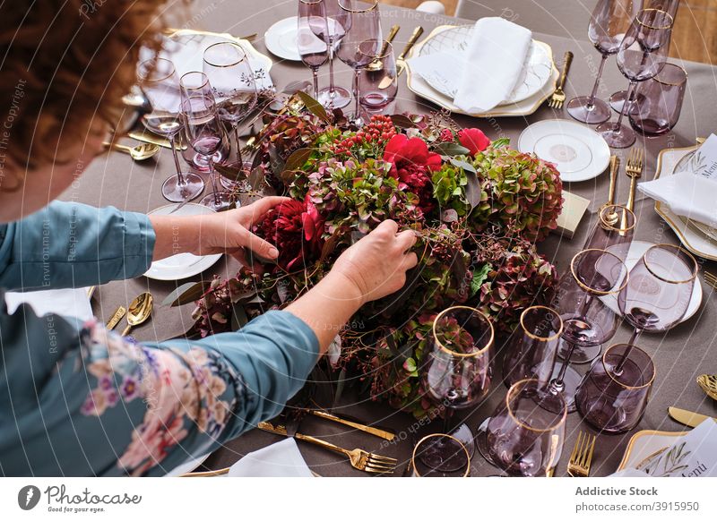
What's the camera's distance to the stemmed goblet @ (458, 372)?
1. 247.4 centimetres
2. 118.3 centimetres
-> 2
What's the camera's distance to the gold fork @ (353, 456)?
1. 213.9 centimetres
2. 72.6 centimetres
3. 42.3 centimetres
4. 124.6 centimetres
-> 4
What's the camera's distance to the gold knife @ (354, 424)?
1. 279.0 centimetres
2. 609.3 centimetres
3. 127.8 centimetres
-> 3
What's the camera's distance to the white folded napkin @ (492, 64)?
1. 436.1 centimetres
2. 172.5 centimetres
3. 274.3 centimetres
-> 2
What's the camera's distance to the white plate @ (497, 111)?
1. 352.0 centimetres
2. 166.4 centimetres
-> 2
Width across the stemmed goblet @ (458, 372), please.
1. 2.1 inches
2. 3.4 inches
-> 2
